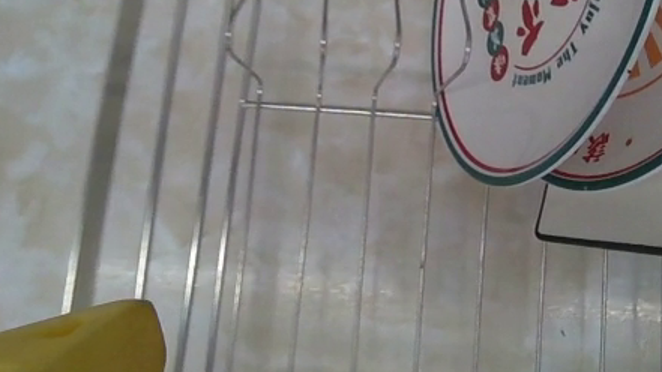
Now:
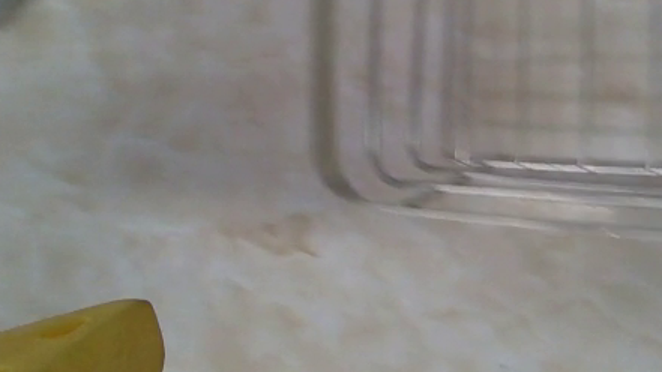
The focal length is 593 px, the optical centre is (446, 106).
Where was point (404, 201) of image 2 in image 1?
out of view
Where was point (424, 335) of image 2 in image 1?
out of view
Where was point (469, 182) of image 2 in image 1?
out of view
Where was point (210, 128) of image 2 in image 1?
out of view
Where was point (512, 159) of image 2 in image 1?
out of view
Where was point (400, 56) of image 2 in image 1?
hidden
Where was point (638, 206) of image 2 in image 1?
out of view
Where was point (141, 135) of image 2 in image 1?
out of view
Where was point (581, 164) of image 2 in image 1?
out of view
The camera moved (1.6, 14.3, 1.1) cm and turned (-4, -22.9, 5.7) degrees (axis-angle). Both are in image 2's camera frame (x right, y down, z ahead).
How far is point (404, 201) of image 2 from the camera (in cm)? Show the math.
Same point in image 1: out of view, so can't triangulate
Estimated depth ≈ 33.5 cm
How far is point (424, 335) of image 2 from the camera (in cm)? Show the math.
Same point in image 1: out of view, so can't triangulate
Estimated depth ≈ 32.3 cm
